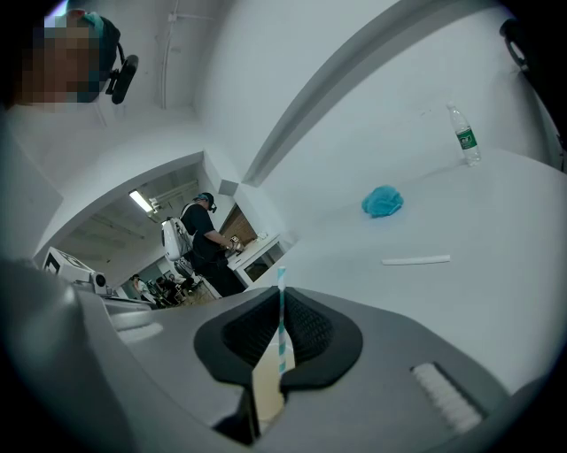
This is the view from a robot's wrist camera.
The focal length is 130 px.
Seen from the camera, the surface at [381, 303] lies at a depth of 6.5 inches.
The depth of the teal-and-white striped straw at [280, 312] is 3.9 inches.
The surface at [238, 175] lies at roughly 59.9 inches from the camera.
In this photo, of the surface at [365, 153] and the surface at [178, 209], the one closer to the camera is the surface at [365, 153].
The surface at [209, 128] has a depth from the camera of 56.4 inches.
